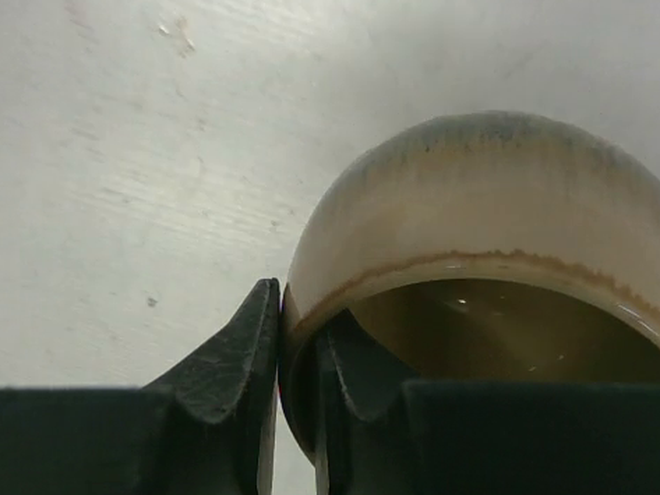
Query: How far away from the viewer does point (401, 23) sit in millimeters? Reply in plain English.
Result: From where the picture was taken, point (401, 23) is about 219 mm away.
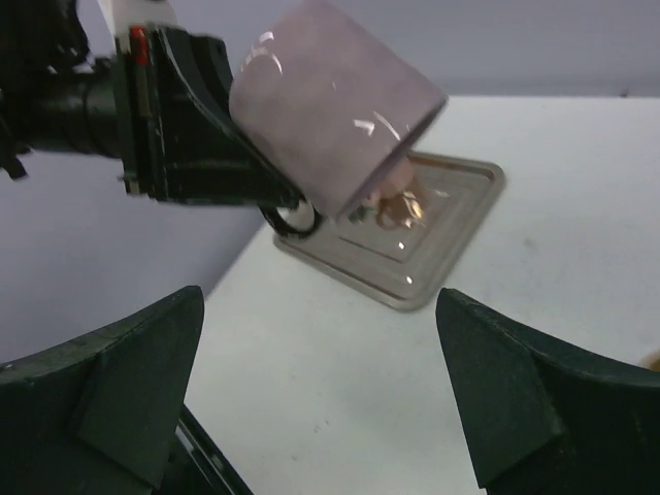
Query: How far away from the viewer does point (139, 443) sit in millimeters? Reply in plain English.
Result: From where the picture was taken, point (139, 443) is about 98 mm away.
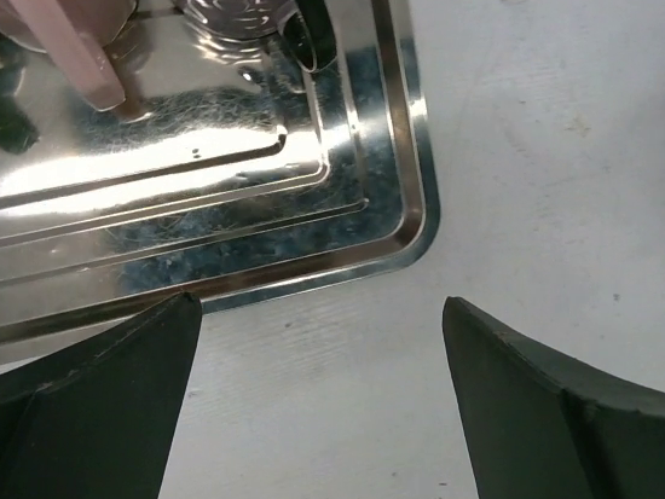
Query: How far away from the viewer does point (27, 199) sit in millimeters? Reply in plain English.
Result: From where the picture was taken, point (27, 199) is about 266 mm away.
